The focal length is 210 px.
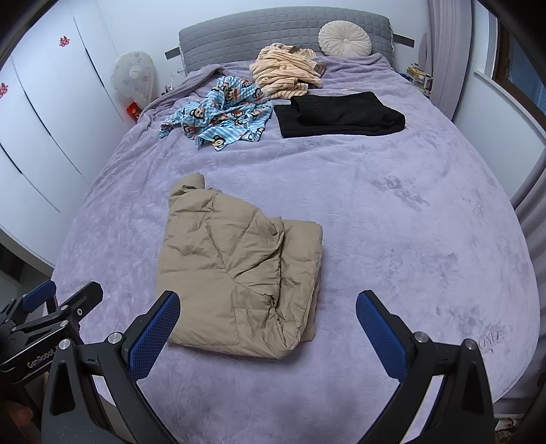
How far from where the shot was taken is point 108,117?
4.145 feet

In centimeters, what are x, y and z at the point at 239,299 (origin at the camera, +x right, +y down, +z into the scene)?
(-4.4, 9.3, 29.1)

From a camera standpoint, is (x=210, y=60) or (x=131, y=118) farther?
(x=131, y=118)

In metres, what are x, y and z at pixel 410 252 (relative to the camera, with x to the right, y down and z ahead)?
(0.303, 0.039, 0.383)

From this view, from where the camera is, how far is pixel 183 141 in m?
0.717

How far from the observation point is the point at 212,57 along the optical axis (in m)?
1.097

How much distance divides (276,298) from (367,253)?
0.223 meters

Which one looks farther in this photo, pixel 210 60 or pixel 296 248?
pixel 210 60

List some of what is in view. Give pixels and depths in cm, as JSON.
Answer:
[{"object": "striped beige garment", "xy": [286, 72], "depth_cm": 75.9}, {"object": "lilac bed cover", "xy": [409, 222], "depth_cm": 42.0}, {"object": "blue monkey-print garment", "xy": [222, 113], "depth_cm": 68.5}, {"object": "folded black garment", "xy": [337, 114], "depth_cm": 63.8}, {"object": "tan puffer jacket", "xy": [239, 276], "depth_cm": 31.3}]

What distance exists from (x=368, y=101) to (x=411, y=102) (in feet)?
1.033

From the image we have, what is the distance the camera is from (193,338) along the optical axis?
10.28 inches

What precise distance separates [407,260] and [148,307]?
1.874ft

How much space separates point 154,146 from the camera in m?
0.742

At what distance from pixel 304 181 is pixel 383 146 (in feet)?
1.027

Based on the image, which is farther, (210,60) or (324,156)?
(210,60)

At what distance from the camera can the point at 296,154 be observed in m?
0.585

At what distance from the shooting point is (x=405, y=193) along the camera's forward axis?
465 mm

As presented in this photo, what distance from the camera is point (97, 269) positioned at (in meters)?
0.460
